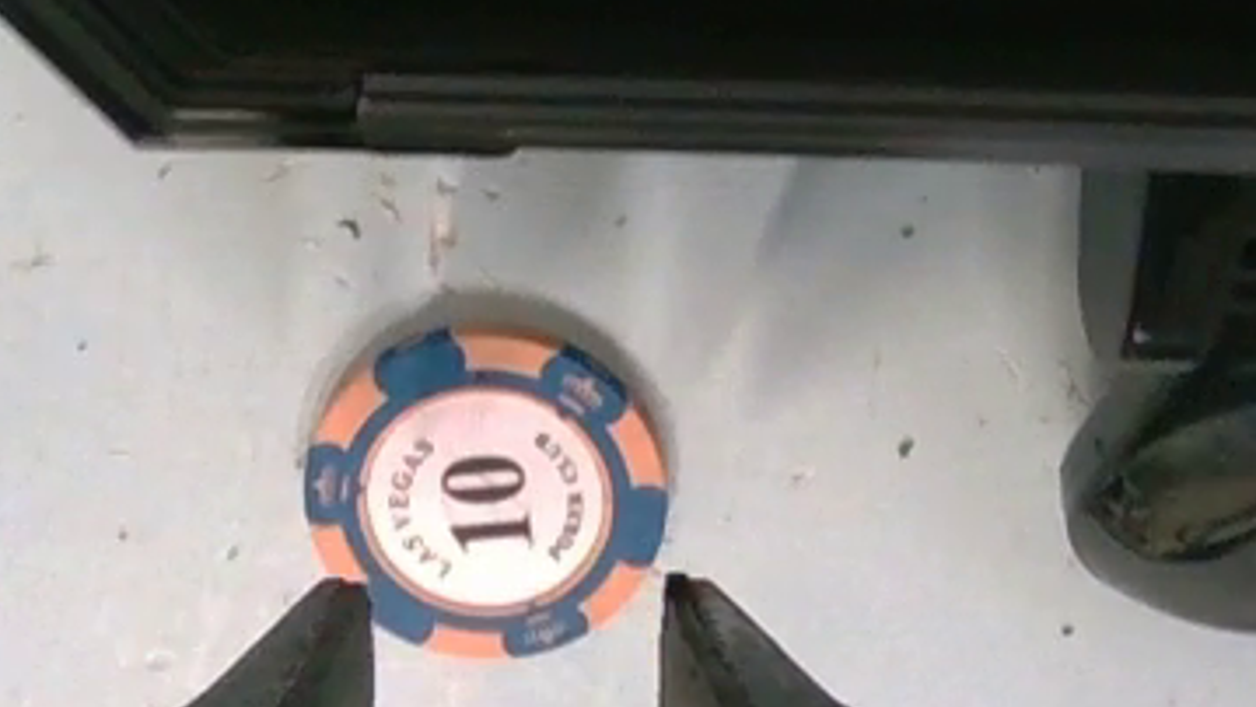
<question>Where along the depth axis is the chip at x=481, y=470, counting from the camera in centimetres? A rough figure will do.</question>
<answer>17cm.</answer>
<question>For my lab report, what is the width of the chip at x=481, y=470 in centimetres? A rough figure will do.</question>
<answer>4cm.</answer>
